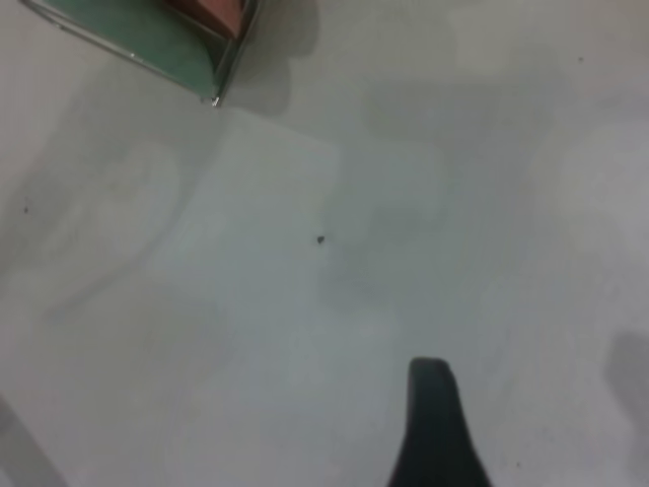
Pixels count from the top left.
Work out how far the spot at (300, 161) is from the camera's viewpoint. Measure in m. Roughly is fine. Approximately 0.35 metres.
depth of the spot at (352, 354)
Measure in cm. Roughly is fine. Estimated at 31 centimetres.
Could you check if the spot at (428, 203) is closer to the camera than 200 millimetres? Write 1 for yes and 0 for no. 0
